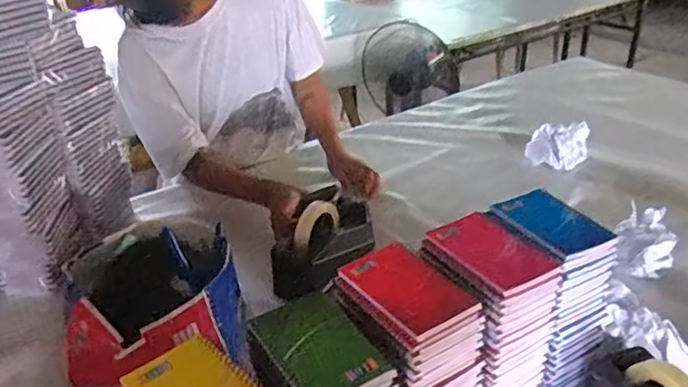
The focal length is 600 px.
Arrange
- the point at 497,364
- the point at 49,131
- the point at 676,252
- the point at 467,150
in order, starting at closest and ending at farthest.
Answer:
1. the point at 497,364
2. the point at 49,131
3. the point at 676,252
4. the point at 467,150

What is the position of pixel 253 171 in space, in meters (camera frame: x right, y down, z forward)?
(-0.181, -0.043, 1.199)

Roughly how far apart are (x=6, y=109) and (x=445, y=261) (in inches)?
23.63

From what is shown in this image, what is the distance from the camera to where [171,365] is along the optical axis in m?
0.519

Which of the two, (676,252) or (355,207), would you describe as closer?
(355,207)

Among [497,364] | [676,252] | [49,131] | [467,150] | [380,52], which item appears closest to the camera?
[497,364]

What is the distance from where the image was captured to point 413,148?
138.8 centimetres

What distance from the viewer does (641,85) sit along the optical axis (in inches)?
63.86

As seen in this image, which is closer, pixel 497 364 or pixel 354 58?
pixel 497 364

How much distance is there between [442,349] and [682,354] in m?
0.365

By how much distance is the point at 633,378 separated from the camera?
0.635 meters

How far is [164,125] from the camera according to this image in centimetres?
107.5

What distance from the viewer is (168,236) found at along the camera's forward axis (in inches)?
31.04

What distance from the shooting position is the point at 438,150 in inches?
53.80

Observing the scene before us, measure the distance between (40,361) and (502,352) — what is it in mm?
605

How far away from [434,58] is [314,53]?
0.887m

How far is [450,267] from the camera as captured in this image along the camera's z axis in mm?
646

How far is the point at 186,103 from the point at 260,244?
0.963 ft

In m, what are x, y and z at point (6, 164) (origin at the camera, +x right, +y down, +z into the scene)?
(-0.449, -0.039, 0.800)

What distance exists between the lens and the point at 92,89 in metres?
0.948

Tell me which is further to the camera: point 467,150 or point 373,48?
point 373,48

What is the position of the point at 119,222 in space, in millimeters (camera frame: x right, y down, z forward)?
(-395, 51, 1057)

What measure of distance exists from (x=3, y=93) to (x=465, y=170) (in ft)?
2.729
